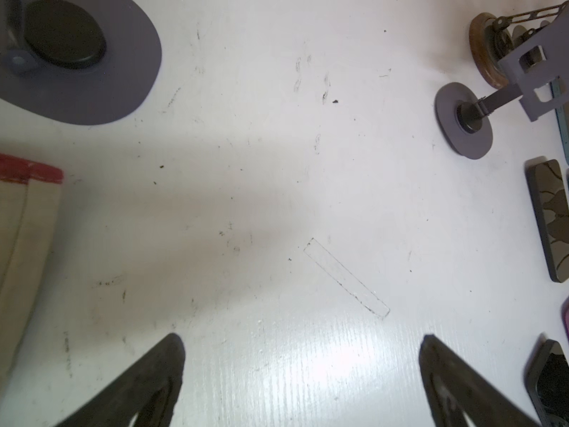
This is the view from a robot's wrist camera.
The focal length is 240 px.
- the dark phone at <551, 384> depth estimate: 27.0 cm
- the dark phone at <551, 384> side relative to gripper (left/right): right
